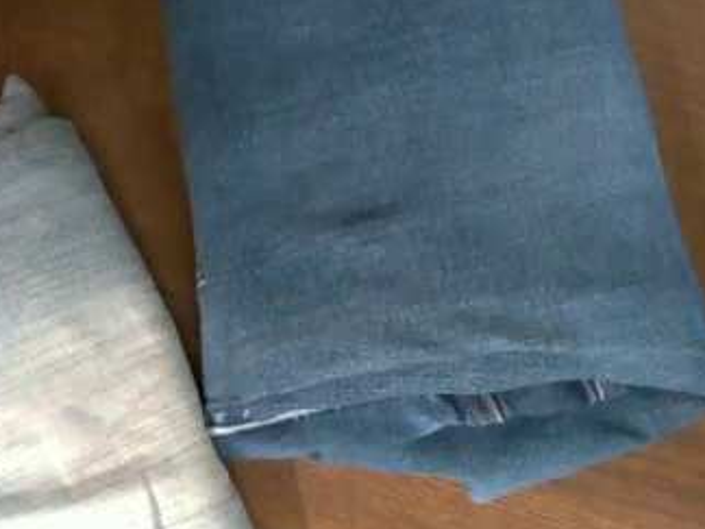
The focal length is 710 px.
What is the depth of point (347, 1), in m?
0.27
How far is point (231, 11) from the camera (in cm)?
27.1
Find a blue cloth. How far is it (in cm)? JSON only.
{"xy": [462, 329], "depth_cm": 24.6}
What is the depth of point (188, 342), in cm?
30.8
